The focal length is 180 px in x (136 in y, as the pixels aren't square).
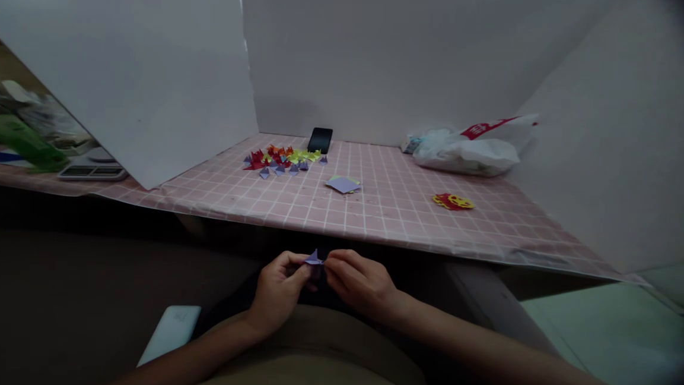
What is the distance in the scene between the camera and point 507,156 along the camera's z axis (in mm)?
620

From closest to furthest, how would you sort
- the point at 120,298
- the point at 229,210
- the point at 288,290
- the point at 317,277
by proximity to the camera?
the point at 288,290 → the point at 317,277 → the point at 229,210 → the point at 120,298

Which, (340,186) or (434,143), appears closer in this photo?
(340,186)

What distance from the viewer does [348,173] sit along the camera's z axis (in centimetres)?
57.8

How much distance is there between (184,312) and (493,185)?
925 mm

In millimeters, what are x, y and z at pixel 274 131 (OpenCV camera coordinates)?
(-316, -373, 845)

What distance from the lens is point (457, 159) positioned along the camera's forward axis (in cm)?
66.3

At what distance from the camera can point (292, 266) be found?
0.27 metres

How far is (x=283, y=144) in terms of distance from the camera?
0.71 metres

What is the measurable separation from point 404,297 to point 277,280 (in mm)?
171

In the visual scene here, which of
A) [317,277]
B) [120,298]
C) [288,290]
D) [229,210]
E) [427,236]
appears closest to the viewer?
[288,290]

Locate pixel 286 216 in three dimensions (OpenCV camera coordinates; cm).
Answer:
(-11.5, 6.6, 36.6)

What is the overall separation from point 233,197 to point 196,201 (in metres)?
0.08

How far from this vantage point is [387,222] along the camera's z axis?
41.1 centimetres

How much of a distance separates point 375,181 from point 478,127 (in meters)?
0.41

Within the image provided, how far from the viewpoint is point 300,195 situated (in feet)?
1.43

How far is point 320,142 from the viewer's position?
2.285 ft

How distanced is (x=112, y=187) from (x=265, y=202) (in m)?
0.35

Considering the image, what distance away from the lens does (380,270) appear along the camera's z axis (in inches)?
9.06

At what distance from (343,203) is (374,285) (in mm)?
256

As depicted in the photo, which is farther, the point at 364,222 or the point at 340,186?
the point at 340,186

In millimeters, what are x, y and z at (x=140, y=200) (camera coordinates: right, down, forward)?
(-439, 22, 323)

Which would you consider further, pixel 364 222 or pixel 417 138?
pixel 417 138
